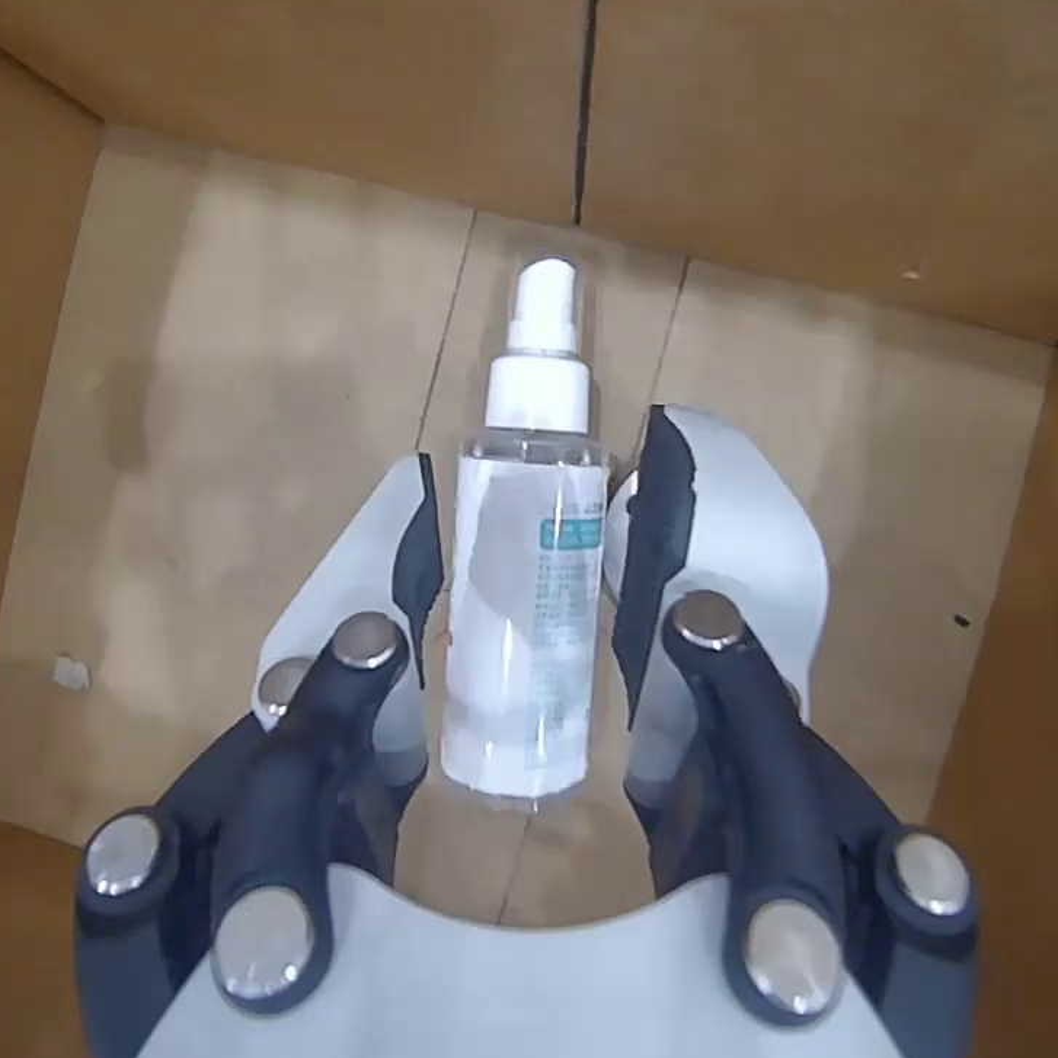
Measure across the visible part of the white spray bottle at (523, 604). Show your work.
Actual size ≈ 12.6 cm
Edges: (511, 797), (547, 258)
Apparent size = √((547 - 511)² + (797 - 258)²) = 540 px
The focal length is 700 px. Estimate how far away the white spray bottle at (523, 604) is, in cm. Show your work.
Distance from the camera = focal length × actual size / apparent size = 700 × 12.6 / 540 = 16.3 cm
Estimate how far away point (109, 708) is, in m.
0.210
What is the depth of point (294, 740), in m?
0.076
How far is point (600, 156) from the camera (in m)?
0.149
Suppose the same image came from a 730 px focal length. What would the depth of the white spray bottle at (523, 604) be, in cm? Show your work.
Distance from the camera = focal length × actual size / apparent size = 730 × 12.6 / 540 = 17.0 cm
